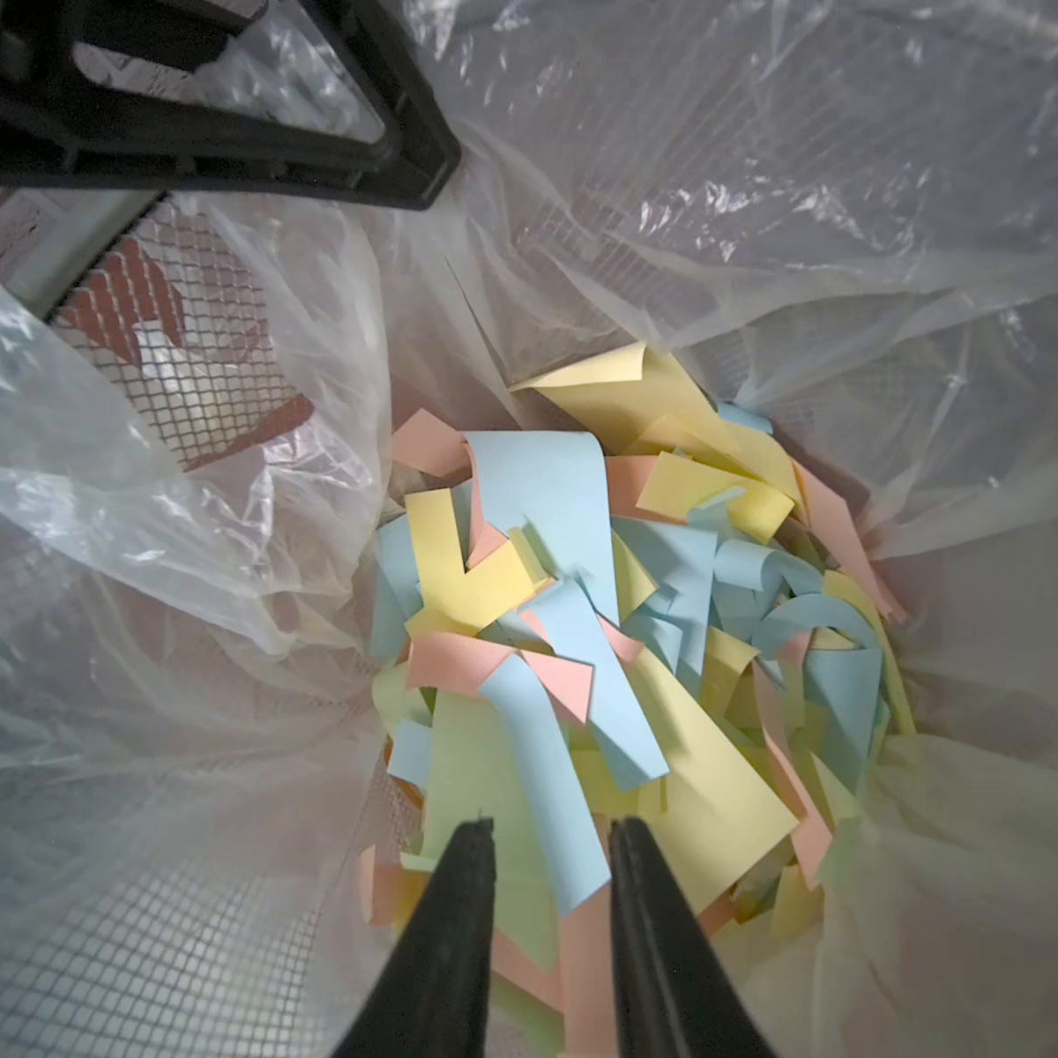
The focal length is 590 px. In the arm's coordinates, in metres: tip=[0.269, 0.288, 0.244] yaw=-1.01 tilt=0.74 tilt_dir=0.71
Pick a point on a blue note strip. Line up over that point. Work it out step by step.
Blue note strip: at (547, 779)
Where the gripper would land: (598, 782)
Error right in the image ≈ -0.013 m
Error up in the image ≈ 0.002 m
Image right, in the arm's axes = (cos(yaw), sin(yaw)) = (cos(-1.01), sin(-1.01)) = (0.532, -0.847)
Image up, in the arm's axes = (-sin(yaw), cos(yaw)) = (0.847, 0.532)
Move = error right × image right + error up × image up = -0.013 × (0.532, -0.847) + 0.002 × (0.847, 0.532) = (-0.005, 0.012) m
Goal = tip + move = (0.269, 0.288) + (-0.005, 0.012) = (0.264, 0.300) m
Length of the move = √((-0.005)² + 0.012²) = 0.013 m
Lined up before the move (within 0.02 m)? 0.013 < 0.02, so yes
